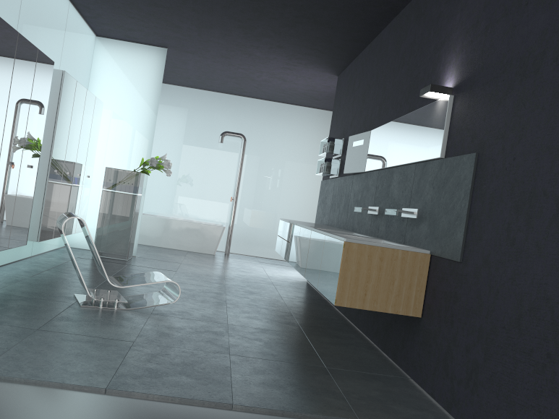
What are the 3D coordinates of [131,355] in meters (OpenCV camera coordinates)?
(-1.10, 1.08, 4.76)

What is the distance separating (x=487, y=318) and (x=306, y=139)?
11705mm

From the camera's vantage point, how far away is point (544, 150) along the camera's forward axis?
3.70 m

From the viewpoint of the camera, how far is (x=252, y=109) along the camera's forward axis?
15408 millimetres

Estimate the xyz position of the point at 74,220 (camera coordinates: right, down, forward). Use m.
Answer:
(-3.20, 0.17, 9.97)

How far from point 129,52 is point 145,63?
0.34m

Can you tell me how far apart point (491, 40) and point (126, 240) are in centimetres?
740

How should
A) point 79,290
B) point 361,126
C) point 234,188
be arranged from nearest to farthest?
point 79,290 → point 361,126 → point 234,188

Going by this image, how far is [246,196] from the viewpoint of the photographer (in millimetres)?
15429

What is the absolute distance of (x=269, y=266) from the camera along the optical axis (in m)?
13.6

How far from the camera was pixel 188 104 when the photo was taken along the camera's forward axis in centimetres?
1527

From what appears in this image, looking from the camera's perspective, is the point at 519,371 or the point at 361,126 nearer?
the point at 519,371

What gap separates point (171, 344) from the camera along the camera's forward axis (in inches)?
207

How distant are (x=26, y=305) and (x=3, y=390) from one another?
2.40 metres

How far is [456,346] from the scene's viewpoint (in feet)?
14.9

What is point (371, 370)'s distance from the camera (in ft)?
17.8

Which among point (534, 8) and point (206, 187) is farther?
point (206, 187)

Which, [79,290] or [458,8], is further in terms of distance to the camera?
[79,290]

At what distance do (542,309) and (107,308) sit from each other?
4.27 meters

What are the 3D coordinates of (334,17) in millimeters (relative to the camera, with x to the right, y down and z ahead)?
(709, -2478, 8272)

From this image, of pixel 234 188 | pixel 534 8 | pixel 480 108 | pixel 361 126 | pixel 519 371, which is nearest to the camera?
pixel 519 371

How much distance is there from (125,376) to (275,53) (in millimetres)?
7469

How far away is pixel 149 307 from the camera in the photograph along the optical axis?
6.51 m
